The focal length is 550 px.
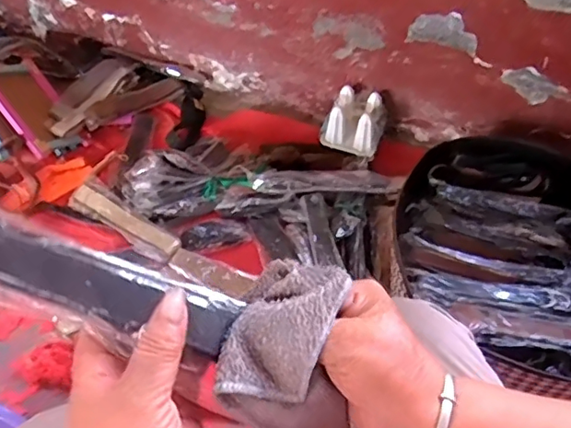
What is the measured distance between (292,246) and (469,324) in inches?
14.37

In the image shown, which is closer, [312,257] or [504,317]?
[504,317]

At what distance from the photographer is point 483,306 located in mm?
844

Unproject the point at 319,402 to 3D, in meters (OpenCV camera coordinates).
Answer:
(0.019, 0.108, 0.312)

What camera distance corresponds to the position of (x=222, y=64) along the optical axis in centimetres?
134.0

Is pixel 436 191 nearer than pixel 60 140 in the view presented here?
Yes

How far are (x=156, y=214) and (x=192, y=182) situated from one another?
9.6cm

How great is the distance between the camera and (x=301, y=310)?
29.7 cm

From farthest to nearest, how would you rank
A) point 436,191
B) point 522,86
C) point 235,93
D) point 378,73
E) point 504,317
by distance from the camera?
point 235,93, point 378,73, point 522,86, point 436,191, point 504,317

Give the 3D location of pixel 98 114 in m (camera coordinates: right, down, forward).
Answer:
(-0.405, -0.215, 1.223)

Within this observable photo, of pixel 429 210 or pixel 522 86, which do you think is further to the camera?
pixel 522 86

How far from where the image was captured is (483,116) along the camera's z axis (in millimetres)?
1173

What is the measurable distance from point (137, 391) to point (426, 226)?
0.780m

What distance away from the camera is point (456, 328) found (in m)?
0.524

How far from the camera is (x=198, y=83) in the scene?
1.401m

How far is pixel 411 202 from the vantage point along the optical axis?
0.982 meters

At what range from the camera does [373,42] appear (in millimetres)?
1154

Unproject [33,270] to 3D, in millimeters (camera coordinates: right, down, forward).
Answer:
(-126, 28, 283)

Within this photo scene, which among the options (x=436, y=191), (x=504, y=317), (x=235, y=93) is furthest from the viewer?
(x=235, y=93)

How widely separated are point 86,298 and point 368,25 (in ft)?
3.237

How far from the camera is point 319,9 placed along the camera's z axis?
3.767ft

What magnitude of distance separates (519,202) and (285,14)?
2.015 ft

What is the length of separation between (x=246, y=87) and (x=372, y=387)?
1.157 m
